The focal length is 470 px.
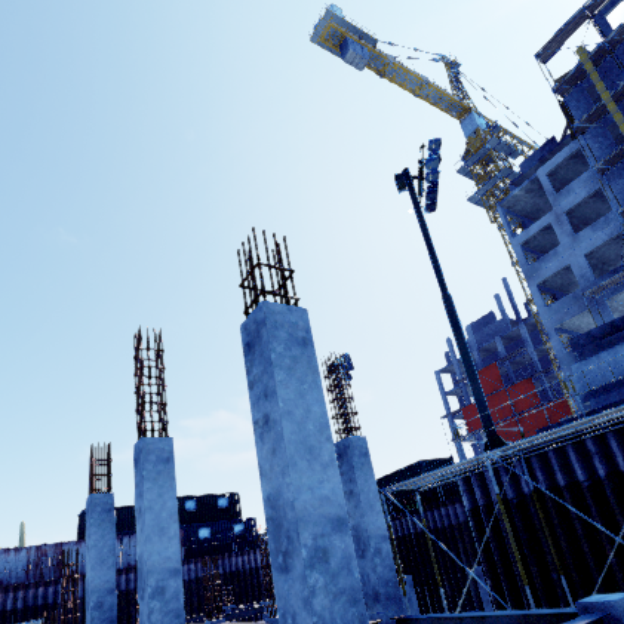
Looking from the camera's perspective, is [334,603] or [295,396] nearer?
[334,603]

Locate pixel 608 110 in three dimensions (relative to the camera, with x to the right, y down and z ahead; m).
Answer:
(20.29, -13.43, 34.53)

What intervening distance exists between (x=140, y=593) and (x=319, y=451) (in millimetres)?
5591

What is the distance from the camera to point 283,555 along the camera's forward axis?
14.1 ft

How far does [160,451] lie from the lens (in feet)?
29.0

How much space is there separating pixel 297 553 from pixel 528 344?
219 feet

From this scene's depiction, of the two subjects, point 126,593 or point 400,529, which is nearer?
point 400,529

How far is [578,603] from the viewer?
651 centimetres

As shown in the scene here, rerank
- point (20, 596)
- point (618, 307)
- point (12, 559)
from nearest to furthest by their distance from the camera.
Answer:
point (20, 596) < point (12, 559) < point (618, 307)

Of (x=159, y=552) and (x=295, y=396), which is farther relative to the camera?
(x=159, y=552)

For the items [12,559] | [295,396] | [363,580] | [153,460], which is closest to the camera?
[295,396]

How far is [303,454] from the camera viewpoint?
4.63 metres

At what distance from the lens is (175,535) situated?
26.8 ft

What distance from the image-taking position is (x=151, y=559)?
7746 mm

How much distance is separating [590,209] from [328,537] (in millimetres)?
42571

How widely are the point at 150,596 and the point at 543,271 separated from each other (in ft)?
126

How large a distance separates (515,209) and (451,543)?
31.9 m

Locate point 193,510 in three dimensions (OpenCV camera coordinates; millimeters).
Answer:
(-9716, 16418, 37036)

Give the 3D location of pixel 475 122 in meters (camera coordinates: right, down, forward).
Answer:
(20.15, -22.77, 62.19)

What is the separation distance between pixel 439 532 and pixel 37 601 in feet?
75.0

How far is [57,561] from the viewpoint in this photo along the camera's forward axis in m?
28.5

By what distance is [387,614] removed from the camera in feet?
31.4

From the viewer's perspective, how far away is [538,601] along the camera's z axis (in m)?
11.3
